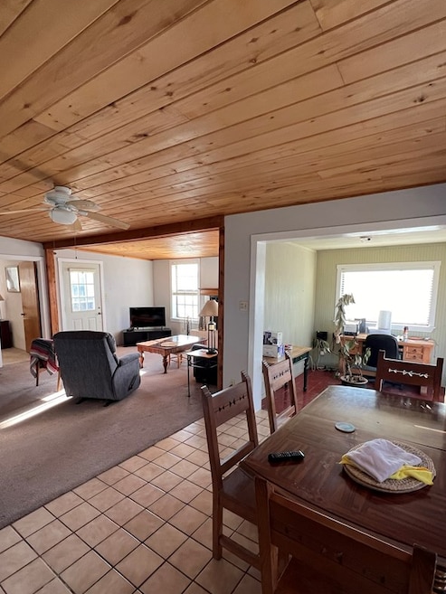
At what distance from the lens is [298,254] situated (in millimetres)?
5223

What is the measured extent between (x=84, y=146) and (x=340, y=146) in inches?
58.8

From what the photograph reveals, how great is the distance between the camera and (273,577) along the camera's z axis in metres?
0.82

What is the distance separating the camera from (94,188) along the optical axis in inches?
104

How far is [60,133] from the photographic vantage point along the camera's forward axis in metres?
1.72

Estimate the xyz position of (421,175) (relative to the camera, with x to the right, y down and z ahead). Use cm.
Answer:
(143, -85, 232)

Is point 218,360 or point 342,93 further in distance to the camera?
point 218,360

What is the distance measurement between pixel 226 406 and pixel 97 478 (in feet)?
4.66

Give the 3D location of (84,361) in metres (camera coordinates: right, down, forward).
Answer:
(-1.67, 0.80, 3.53)

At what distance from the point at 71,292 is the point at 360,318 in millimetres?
6057

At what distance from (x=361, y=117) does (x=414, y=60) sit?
364 mm

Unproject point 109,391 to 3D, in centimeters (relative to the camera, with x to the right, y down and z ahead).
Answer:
(-142, 121, 362)

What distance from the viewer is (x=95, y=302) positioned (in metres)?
7.18

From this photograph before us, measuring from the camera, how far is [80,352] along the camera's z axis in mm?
3491

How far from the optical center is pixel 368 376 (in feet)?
16.4

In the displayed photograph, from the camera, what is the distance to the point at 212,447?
1397 mm

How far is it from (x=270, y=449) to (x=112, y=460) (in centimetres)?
174

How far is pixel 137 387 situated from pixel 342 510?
147 inches

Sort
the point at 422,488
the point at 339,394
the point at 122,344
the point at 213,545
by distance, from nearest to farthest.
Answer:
the point at 422,488
the point at 213,545
the point at 339,394
the point at 122,344

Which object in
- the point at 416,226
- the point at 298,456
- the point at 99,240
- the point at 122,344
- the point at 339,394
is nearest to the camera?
the point at 298,456

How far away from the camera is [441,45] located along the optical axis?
3.67 ft

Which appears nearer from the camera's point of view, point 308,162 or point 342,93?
point 342,93
